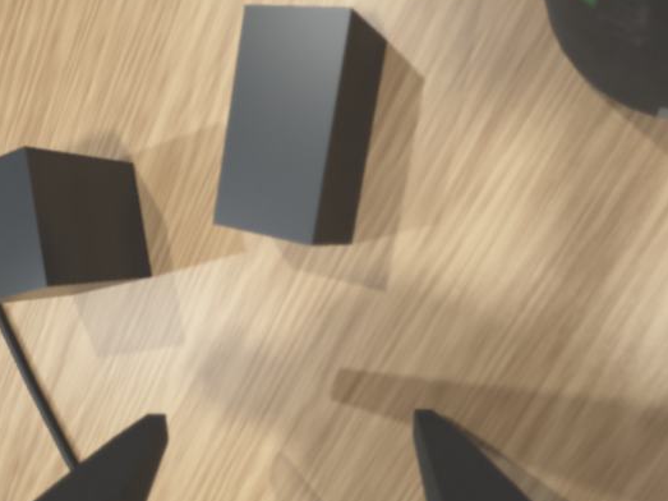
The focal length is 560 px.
Question: Pick the farther one: the cube at (44, 226) or the block at (299, 123).
Answer: the cube

Question: Is the spot at (96, 391) at a shallower depth than the spot at (457, 349)?
Answer: no

Question: If I'm looking through this camera, how far away is the spot at (376, 177)?
Answer: 15.5 cm

Question: Which is closer: the spot at (5, 477), the spot at (146, 18)?
Answer: the spot at (146, 18)

